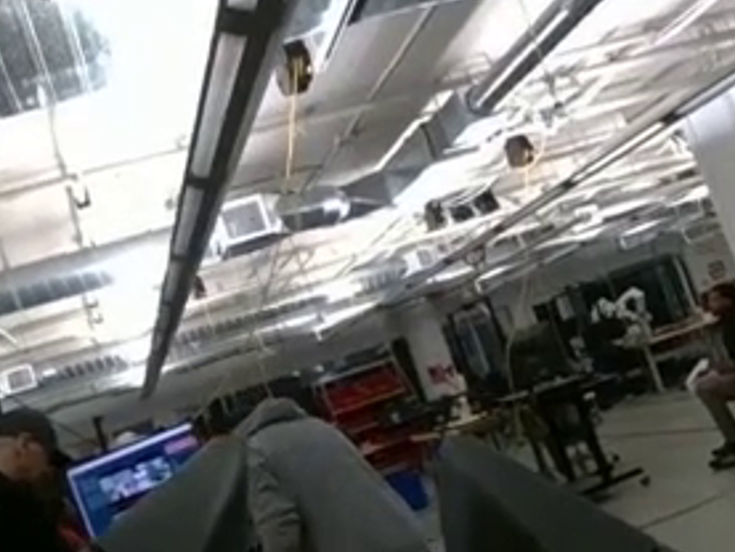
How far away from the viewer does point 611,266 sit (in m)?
6.231

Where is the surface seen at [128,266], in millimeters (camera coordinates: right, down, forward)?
(-1503, -59, 5299)

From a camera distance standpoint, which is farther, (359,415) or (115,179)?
(359,415)

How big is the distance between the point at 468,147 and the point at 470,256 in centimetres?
75.7

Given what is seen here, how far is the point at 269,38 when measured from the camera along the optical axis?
217.9cm

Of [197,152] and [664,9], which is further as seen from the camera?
[664,9]

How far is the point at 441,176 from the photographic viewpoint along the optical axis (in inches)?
243.60

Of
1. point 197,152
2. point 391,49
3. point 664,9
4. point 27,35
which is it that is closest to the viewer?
point 27,35

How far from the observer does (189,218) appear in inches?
140.25

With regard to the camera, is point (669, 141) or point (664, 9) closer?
point (664, 9)

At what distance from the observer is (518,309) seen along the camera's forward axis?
243.54 inches

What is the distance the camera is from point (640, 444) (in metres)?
6.068

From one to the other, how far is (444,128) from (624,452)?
2.526 metres

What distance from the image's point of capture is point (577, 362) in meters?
6.034

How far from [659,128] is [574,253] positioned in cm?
99.4

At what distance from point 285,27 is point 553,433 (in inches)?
173.83

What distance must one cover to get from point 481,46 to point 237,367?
101.05 inches

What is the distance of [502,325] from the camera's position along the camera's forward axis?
20.169 feet

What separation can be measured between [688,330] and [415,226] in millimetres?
1962

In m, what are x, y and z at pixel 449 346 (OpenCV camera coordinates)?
(0.555, 0.495, 6.087)

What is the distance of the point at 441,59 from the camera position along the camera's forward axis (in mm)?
4971

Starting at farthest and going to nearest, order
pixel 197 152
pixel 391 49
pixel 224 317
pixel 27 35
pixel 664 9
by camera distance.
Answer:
pixel 224 317 → pixel 664 9 → pixel 391 49 → pixel 197 152 → pixel 27 35

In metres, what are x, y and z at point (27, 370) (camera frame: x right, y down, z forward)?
(-2.231, 0.615, 5.433)
